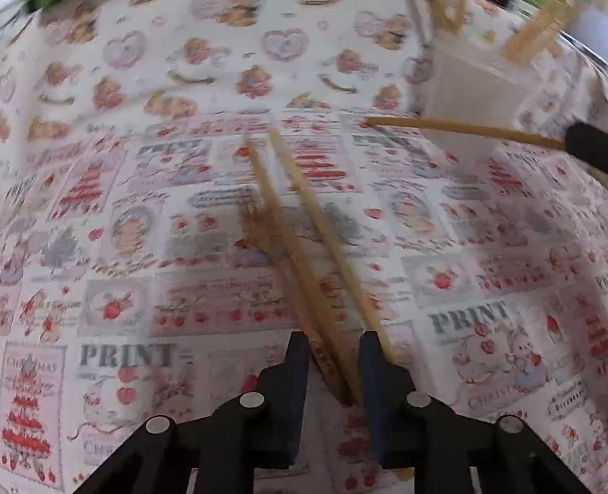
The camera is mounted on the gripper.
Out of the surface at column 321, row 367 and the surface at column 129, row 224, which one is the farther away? The surface at column 129, row 224 is more distant.
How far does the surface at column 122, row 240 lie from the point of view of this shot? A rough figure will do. Maybe 6 inches.
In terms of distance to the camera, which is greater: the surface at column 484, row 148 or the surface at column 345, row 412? That would be the surface at column 484, row 148.
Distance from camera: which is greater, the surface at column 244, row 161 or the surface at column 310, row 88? The surface at column 310, row 88, I'd say.
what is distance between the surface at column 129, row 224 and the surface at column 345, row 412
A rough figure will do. Around 6 inches, point to point.
